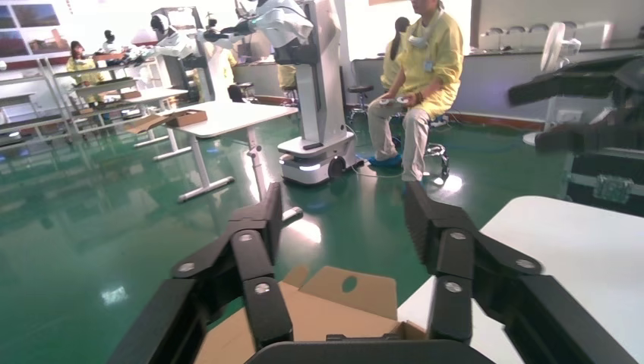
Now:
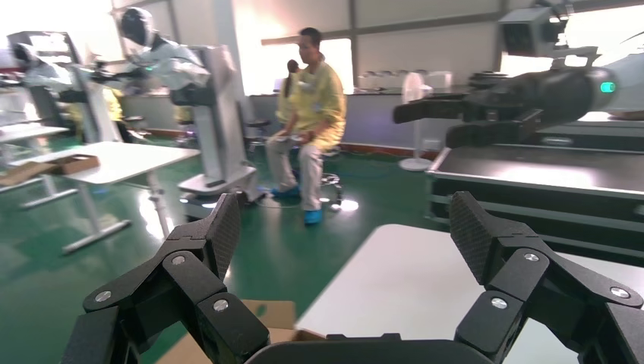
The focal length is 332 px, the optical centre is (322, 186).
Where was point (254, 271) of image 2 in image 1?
[344, 239]
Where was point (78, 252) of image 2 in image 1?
[190, 202]
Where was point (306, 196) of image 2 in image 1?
[407, 165]
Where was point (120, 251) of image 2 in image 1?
[224, 204]
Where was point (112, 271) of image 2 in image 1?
[215, 222]
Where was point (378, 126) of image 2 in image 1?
[499, 93]
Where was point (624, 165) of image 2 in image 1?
out of view
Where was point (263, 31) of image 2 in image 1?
out of view
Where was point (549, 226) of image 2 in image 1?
out of view
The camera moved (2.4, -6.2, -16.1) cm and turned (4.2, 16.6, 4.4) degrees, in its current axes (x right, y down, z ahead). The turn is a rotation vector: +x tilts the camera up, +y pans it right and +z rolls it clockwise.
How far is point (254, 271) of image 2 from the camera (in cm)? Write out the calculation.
Same point in image 1: (344, 239)
Lens distortion: small
With the camera's turn undone = (344, 239) rotated by (-4.2, -16.6, -4.4) degrees = (251, 268)
Shift in x = 251 - 254 = -3 px, too small to triangulate
Estimated depth ≈ 198.6 cm
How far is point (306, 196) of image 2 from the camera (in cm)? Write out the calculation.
Same point in image 1: (407, 165)
Lens distortion: small
With the camera's turn undone = (407, 165) rotated by (-4.2, -16.6, -4.4) degrees = (308, 187)
Shift in y = 187 - 196 = -9 px, too small to triangulate
Estimated depth ≈ 239.1 cm
